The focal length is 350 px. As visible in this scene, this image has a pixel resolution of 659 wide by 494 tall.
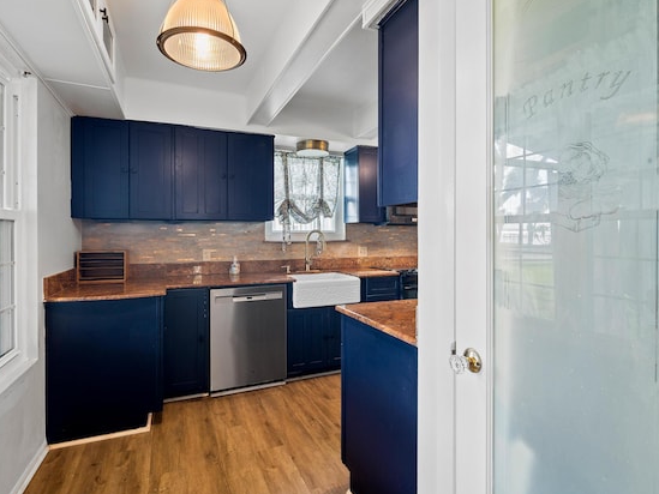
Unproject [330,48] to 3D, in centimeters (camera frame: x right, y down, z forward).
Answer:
(0, -107, 189)

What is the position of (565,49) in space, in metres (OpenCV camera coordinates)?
(0.50, -0.42, 0.76)

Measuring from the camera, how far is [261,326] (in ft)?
9.43

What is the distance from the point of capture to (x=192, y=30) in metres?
1.33

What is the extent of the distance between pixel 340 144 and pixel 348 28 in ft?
6.45

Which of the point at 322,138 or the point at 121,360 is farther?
the point at 322,138

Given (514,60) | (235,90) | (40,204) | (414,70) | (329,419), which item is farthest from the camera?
(235,90)

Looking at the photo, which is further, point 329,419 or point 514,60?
point 329,419

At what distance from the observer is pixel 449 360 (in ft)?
3.41

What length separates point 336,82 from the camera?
2942mm

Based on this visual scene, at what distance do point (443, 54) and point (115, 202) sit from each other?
105 inches

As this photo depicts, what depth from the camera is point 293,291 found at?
3.03 metres

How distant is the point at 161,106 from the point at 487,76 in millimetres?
2808

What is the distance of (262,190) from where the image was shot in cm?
325

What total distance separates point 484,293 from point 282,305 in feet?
7.28

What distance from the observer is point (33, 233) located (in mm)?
1887

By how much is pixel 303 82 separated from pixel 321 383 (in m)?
2.43

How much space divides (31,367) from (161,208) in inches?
57.6

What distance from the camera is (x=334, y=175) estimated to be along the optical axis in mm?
3987

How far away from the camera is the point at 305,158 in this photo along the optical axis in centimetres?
382

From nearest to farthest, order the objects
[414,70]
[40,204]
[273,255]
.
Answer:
[414,70], [40,204], [273,255]

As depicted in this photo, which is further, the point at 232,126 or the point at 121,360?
the point at 232,126

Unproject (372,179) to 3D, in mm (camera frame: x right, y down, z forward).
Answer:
(454, -727, 3773)
